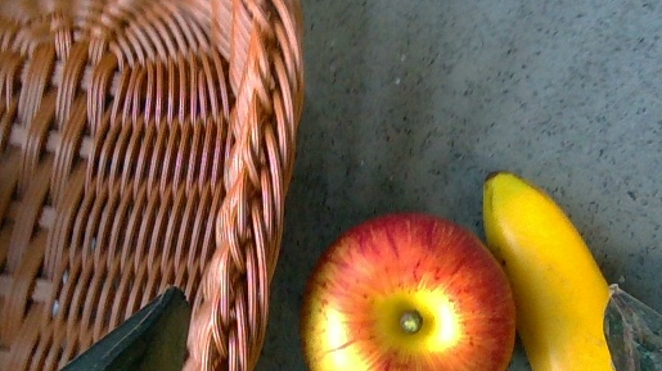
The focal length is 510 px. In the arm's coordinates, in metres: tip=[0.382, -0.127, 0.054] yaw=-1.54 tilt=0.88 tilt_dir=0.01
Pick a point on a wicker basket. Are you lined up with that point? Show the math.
Wicker basket: pixel (118, 57)
Where the gripper would land, going straight down: (366, 335)
Error right in the picture: about -0.110 m
Error up in the picture: about 0.125 m
Picture right, in the arm's axes = (cos(yaw), sin(yaw)) = (cos(-1.54), sin(-1.54)) = (0.031, -1.000)
Picture up, in the arm's axes = (-sin(yaw), cos(yaw)) = (1.000, 0.031)
Move = error right * picture right + error up * picture up = -0.110 * (0.031, -1.000) + 0.125 * (1.000, 0.031) = (0.122, 0.114) m
Target = tip + move = (0.382, -0.127) + (0.122, 0.114) = (0.504, -0.013) m
Length of the move = sqrt(0.122^2 + 0.114^2) = 0.167 m
Lined up (within 0.02 m)? 0.167 >= 0.02, so no
